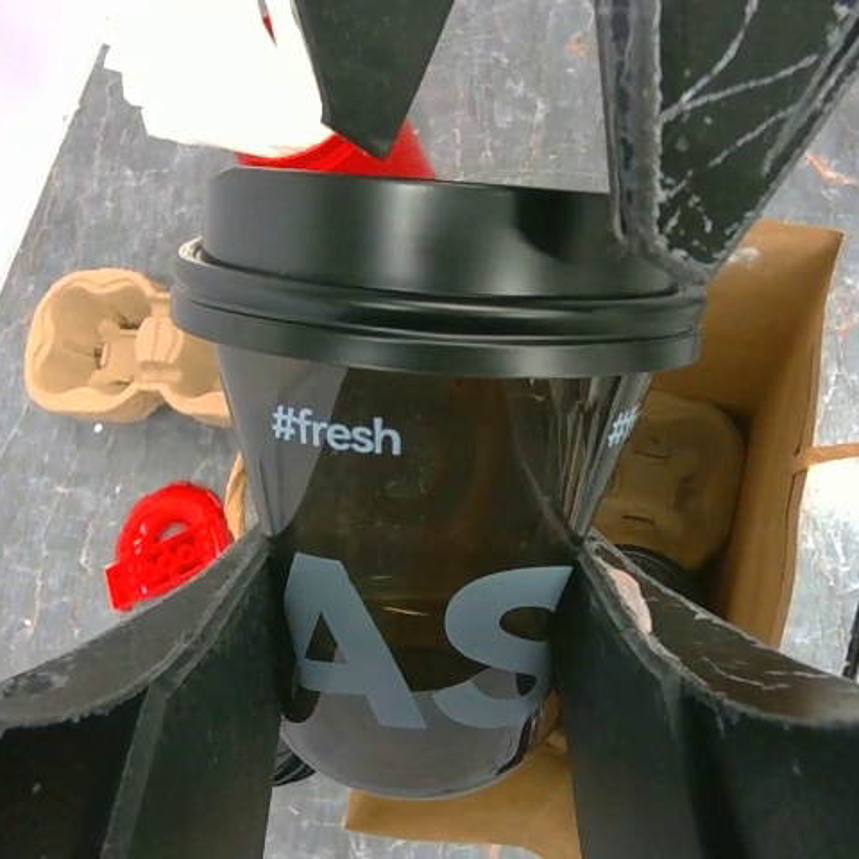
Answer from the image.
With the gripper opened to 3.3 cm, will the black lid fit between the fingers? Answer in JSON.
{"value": true}

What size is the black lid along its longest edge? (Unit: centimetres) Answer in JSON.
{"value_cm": 7.1}

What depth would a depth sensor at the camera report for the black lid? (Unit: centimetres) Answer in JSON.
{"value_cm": 9.3}

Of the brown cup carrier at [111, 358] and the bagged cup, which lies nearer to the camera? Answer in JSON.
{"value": "bagged cup"}

